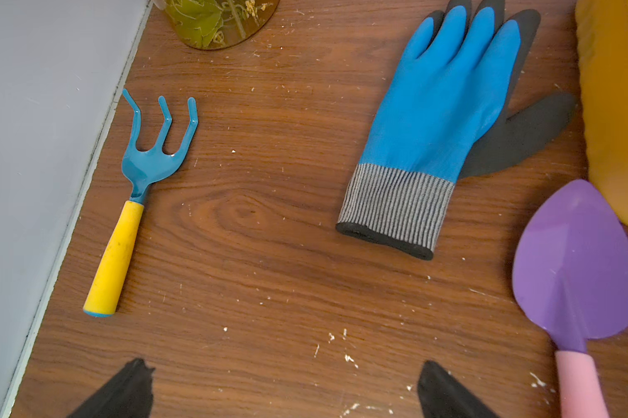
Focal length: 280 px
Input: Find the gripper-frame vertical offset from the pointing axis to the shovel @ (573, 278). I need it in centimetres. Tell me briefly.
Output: Shift 4 cm down.
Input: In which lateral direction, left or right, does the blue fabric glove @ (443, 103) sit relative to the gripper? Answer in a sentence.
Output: To grasp the blue fabric glove, the jaws have to slide right.
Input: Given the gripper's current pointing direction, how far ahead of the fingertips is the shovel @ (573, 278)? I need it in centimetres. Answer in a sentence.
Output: Ignoring sideways offset, the shovel @ (573, 278) is ahead of the fingertips along the tool axis by 9 cm.
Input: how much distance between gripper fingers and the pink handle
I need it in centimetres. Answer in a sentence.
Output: From the fingertips, the distance to the pink handle comes to 21 cm.
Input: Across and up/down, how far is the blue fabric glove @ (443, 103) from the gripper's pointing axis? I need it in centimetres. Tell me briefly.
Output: It's 14 cm to the right and 5 cm up.
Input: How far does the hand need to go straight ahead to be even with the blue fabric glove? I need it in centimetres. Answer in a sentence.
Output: Ignoring sideways offset, the blue fabric glove is ahead of the fingertips along the tool axis by 19 cm.
